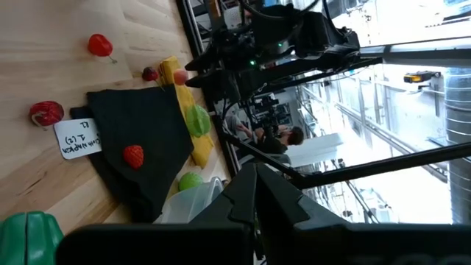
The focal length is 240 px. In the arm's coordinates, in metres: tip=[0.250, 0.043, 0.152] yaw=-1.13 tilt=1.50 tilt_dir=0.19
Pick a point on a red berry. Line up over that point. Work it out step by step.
Red berry: pixel (133, 154)
Where the gripper would land: (4, 231)
Error right in the image: about 0.058 m
Error up in the image: about 0.140 m
Image right, in the arm's axes = (cos(yaw), sin(yaw)) = (cos(-1.13), sin(-1.13)) = (0.427, -0.904)
Image up, in the arm's axes = (-sin(yaw), cos(yaw)) = (0.904, 0.427)
Move = error right * image right + error up * image up = 0.058 * (0.427, -0.904) + 0.140 * (0.904, 0.427) = (0.151, 0.007) m
New position = tip + move = (0.250, 0.043) + (0.151, 0.007) = (0.401, 0.050) m
Distance to move = sqrt(0.151^2 + 0.007^2) = 0.151 m
Lined up before moving (within 0.02 m)? 0.151 >= 0.02, so no
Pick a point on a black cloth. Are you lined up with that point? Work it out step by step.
Black cloth: pixel (137, 117)
Where the gripper would land: (4, 231)
Error right in the image: about 0.042 m
Error up in the image: about 0.205 m
Image right, in the arm's axes = (cos(yaw), sin(yaw)) = (cos(-1.13), sin(-1.13)) = (0.427, -0.904)
Image up, in the arm's axes = (-sin(yaw), cos(yaw)) = (0.904, 0.427)
Move = error right * image right + error up * image up = 0.042 * (0.427, -0.904) + 0.205 * (0.904, 0.427) = (0.203, 0.050) m
New position = tip + move = (0.250, 0.043) + (0.203, 0.050) = (0.453, 0.093) m
Distance to move = sqrt(0.203^2 + 0.050^2) = 0.209 m
Lined up (within 0.02 m)? 0.209 >= 0.02, so no
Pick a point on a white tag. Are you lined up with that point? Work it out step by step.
White tag: pixel (77, 135)
Where the gripper would land: (4, 231)
Error right in the image: about 0.002 m
Error up in the image: about 0.107 m
Image right, in the arm's axes = (cos(yaw), sin(yaw)) = (cos(-1.13), sin(-1.13)) = (0.427, -0.904)
Image up, in the arm's axes = (-sin(yaw), cos(yaw)) = (0.904, 0.427)
Move = error right * image right + error up * image up = 0.002 * (0.427, -0.904) + 0.107 * (0.904, 0.427) = (0.098, 0.044) m
New position = tip + move = (0.250, 0.043) + (0.098, 0.044) = (0.348, 0.087) m
Distance to move = sqrt(0.098^2 + 0.044^2) = 0.107 m
Lined up (within 0.02 m)? 0.107 >= 0.02, so no
